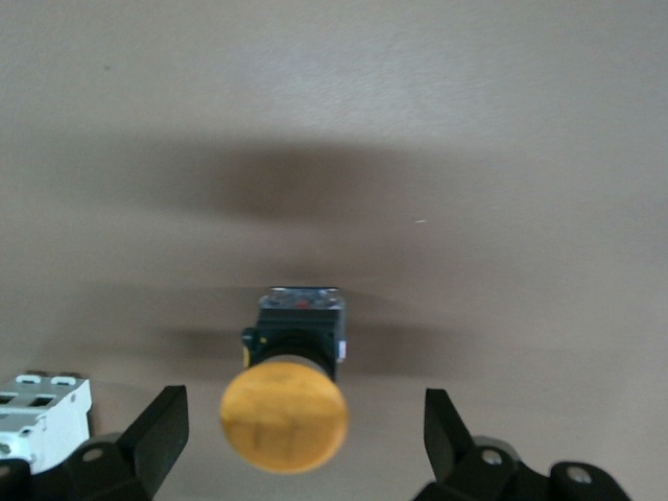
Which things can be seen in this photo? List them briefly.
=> Yellow push button with a dark body, white plastic part, black gripper fingers, plain pale surface
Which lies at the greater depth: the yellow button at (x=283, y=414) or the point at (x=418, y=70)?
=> The point at (x=418, y=70) is more distant.
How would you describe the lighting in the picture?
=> The lighting is rather dim, with soft, blurred shadows falling on the pale surface.
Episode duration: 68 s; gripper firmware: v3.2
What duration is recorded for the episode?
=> 68 s
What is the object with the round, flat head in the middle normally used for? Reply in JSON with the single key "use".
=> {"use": "being pressed by hand to operate an electrical switch"}
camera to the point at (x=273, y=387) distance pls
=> It's about 11.6 cm away.
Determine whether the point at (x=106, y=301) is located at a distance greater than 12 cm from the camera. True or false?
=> True
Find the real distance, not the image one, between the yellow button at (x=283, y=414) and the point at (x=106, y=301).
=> Around 12.2 cm, point to point.
